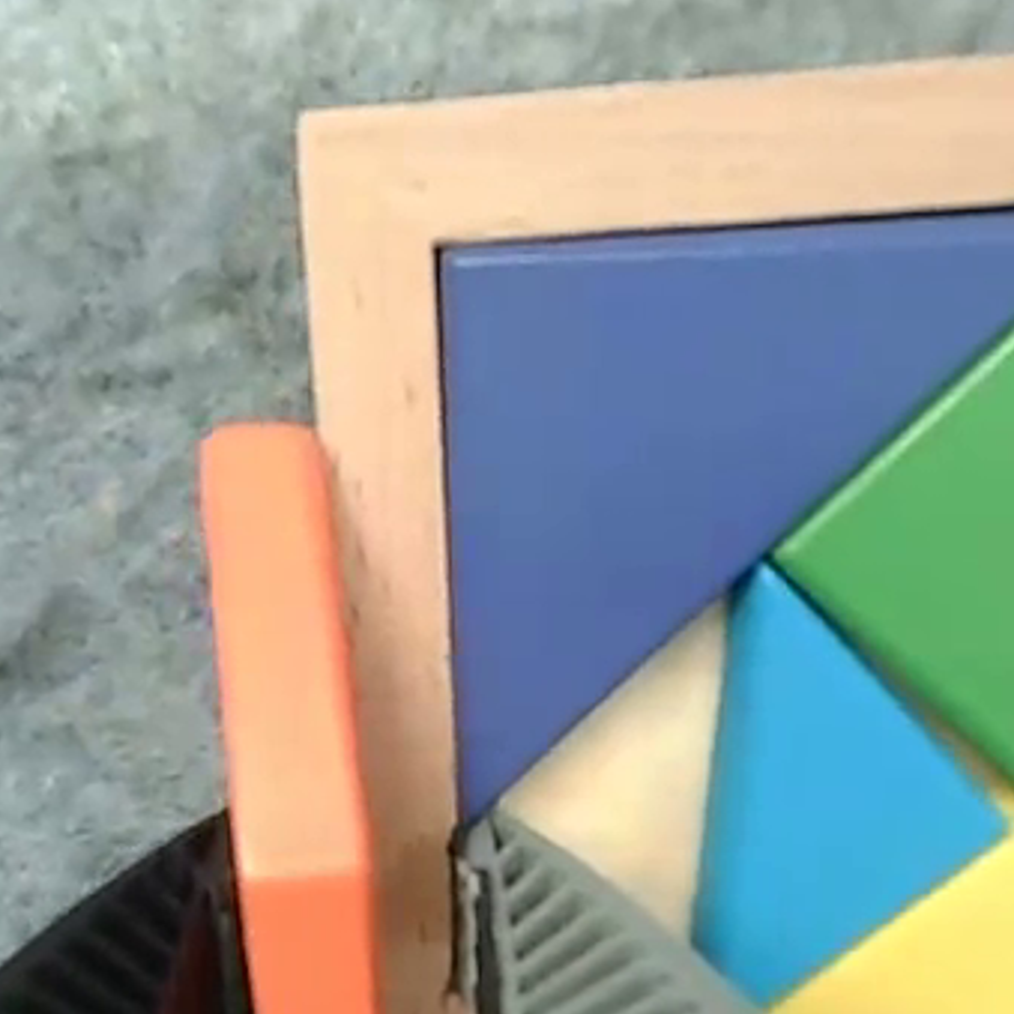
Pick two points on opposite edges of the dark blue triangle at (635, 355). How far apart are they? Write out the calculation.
Physical size ≈ 3.1 cm
Endpoints: (533, 243), (791, 526)
Size in pixels = √((791 - 533)² + (526 - 243)²) = 383 px
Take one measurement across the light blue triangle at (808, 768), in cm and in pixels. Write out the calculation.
Physical size ≈ 2.3 cm
Endpoints: (700, 868), (891, 692)
Size in pixels = √((891 - 700)² + (868 - 692)²) = 260 px
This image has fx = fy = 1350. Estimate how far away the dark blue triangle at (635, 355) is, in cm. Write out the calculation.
Depth = focal length × physical size / size in pixels = 1350 × 3.1 / 383 = 10.9 cm
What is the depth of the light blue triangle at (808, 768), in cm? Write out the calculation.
Depth = focal length × physical size / size in pixels = 1350 × 2.3 / 260 = 11.9 cm
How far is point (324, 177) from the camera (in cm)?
10.1
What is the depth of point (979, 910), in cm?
11.8
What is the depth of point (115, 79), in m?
0.10
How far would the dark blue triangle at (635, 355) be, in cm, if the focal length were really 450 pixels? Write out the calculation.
Depth = focal length × physical size / size in pixels = 450 × 3.1 / 383 = 3.6 cm
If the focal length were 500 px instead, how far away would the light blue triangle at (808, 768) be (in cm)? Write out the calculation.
Depth = focal length × physical size / size in pixels = 500 × 2.3 / 260 = 4.4 cm
